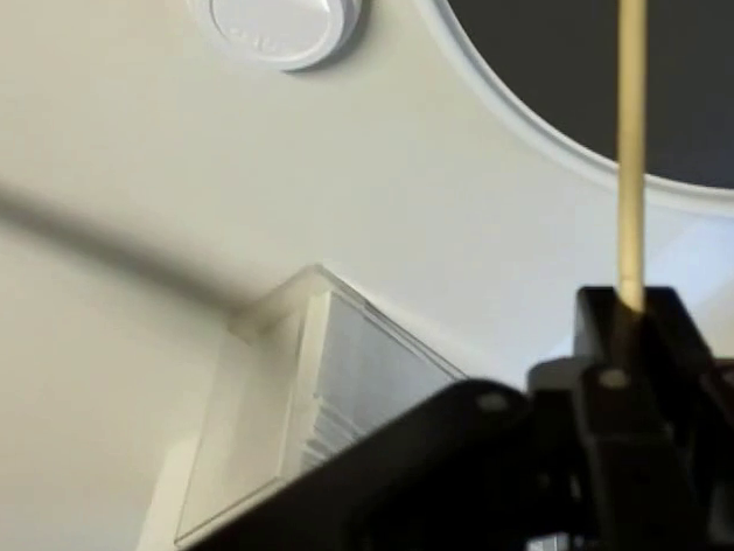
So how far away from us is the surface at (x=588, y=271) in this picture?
Estimated at 0.597 meters.
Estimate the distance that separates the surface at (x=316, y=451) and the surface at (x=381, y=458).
Just about 0.428 meters.
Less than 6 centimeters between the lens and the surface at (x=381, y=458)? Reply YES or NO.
NO
